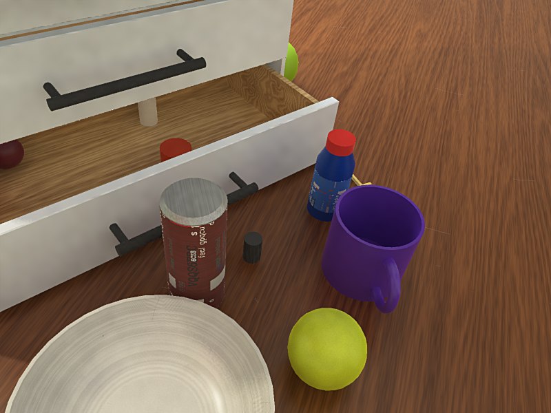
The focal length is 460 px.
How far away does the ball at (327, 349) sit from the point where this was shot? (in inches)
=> 14.2 inches
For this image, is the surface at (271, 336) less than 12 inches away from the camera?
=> no
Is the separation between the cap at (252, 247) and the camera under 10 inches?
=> no
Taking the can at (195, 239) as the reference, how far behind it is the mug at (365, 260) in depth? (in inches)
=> 2.8 inches
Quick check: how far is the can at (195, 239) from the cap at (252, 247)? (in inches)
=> 4.8 inches
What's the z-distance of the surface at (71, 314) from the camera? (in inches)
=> 16.9 inches
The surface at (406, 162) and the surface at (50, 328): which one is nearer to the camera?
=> the surface at (50, 328)
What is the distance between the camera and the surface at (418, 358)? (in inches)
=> 17.0 inches
